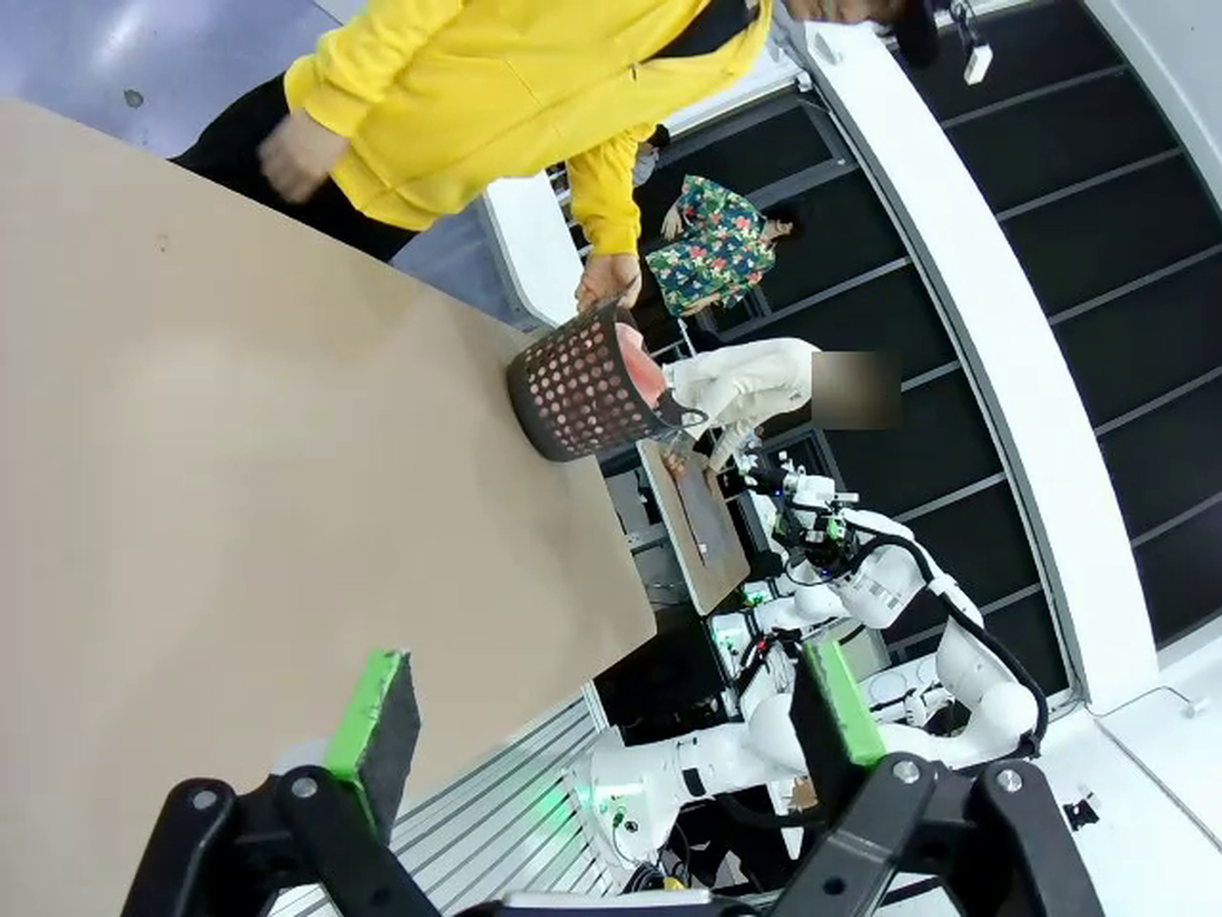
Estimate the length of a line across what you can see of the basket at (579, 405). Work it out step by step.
Physical span ~ 19.5 cm
Edge pixels: (553, 331), (606, 447)
Span in the image = sqrt((606 - 553)**2 + (447 - 331)**2) = 128 px
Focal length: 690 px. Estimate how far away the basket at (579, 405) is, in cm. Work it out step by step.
Distance = focal length * physical span / span in the image = 690 * 19.5 / 128 = 105.1 cm
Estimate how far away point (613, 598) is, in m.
1.12
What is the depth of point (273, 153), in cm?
69.9
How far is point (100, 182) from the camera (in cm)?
41.7
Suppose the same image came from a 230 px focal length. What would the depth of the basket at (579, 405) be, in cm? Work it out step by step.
Distance = focal length * physical span / span in the image = 230 * 19.5 / 128 = 35.0 cm
